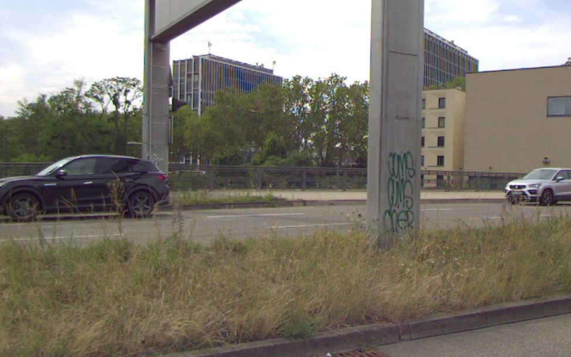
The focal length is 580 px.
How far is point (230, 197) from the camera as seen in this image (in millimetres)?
19816

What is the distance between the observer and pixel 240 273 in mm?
5855

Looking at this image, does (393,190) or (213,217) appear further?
(213,217)

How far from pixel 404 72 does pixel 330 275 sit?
13.4 ft

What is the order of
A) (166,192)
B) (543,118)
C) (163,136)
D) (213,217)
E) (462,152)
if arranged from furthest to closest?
1. (462,152)
2. (543,118)
3. (163,136)
4. (166,192)
5. (213,217)

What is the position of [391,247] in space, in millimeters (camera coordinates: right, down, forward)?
(1313, 807, 7062)

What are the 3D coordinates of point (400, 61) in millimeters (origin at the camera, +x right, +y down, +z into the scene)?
(1671, -1630, 8269)

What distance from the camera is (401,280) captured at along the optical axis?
5608 mm

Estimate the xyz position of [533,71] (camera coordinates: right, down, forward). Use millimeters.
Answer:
(28850, -11976, 65866)

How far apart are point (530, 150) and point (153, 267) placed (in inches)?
2646

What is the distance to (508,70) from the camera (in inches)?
2660

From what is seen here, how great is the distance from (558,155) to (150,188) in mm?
59889

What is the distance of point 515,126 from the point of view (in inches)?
2643

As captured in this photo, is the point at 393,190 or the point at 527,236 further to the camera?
the point at 527,236

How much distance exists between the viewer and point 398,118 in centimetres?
825

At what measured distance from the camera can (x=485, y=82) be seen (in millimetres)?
69167

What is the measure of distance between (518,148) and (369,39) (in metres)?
64.5

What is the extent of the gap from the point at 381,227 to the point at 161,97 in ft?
43.5

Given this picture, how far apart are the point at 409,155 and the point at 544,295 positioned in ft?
9.17

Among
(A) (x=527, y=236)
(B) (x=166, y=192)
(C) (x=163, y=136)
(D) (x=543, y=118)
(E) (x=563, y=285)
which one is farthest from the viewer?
(D) (x=543, y=118)

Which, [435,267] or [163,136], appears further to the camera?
[163,136]

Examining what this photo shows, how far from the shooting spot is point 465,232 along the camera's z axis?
9.43m

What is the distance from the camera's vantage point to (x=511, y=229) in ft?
30.0
